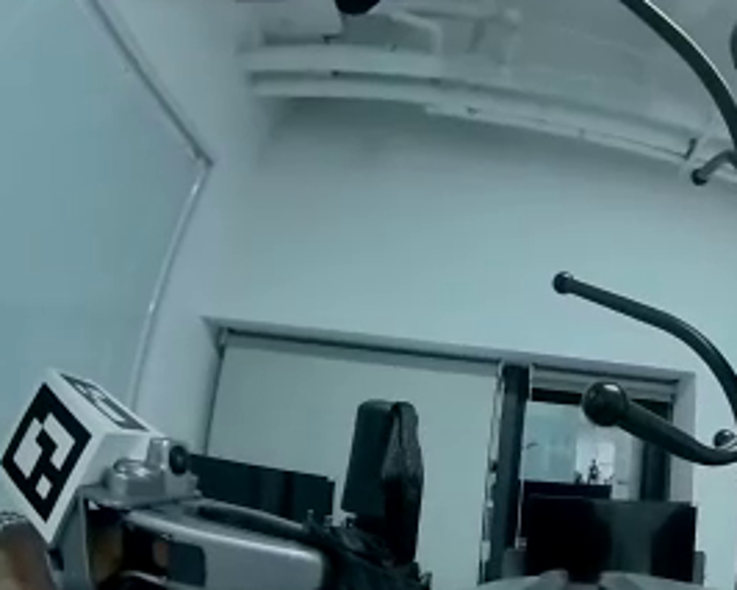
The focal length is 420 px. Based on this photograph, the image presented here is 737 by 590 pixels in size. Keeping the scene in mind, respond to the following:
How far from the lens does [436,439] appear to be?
1744 millimetres

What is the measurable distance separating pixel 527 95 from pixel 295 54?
1.10 metres

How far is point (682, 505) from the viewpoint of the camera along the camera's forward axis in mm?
1059

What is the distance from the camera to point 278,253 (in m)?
2.13

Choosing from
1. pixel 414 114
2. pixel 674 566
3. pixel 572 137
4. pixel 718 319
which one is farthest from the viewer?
pixel 414 114

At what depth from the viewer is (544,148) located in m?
1.98

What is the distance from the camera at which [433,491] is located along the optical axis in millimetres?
1673

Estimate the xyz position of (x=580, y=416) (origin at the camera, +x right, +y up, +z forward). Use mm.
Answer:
(958, -576, 1743)

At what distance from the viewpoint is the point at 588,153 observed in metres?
1.91

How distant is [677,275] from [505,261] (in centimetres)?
82.7

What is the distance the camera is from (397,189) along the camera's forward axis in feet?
6.84

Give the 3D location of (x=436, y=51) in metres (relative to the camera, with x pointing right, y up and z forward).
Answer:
(0.218, 1.086, 1.818)

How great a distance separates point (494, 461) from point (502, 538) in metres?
0.36

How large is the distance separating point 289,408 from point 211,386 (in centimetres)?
47.3

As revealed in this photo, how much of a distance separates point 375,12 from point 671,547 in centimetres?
259.1

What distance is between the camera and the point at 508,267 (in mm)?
1795

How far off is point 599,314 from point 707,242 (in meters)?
0.74

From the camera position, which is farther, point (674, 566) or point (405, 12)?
point (405, 12)

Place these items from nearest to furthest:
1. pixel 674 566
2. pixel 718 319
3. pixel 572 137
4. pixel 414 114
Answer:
pixel 674 566
pixel 718 319
pixel 572 137
pixel 414 114

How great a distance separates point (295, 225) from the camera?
216.7cm

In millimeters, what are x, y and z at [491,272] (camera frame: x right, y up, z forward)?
(519, 105, 1805)

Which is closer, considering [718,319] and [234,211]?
[718,319]

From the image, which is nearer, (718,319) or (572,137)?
(718,319)
